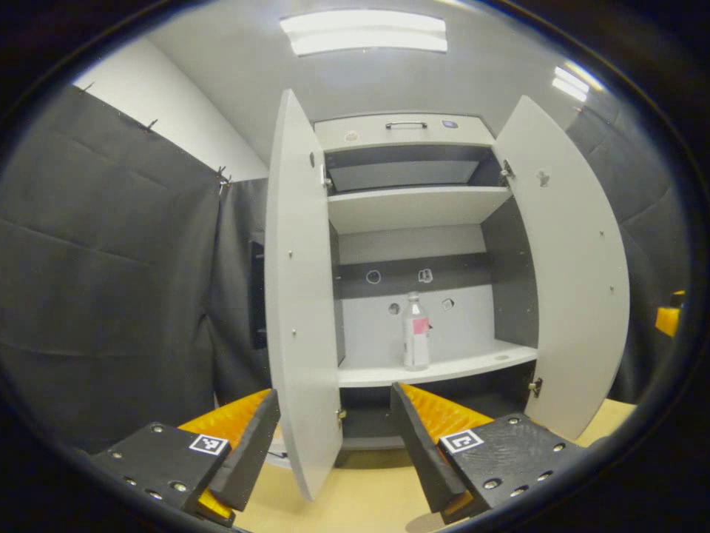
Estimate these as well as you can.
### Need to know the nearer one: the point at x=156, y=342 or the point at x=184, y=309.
point at x=156, y=342

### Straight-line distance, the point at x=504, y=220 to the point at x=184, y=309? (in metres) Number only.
1.238

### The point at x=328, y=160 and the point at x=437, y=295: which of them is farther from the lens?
point at x=437, y=295

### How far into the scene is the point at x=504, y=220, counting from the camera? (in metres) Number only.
0.575

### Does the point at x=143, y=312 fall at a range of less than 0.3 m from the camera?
no

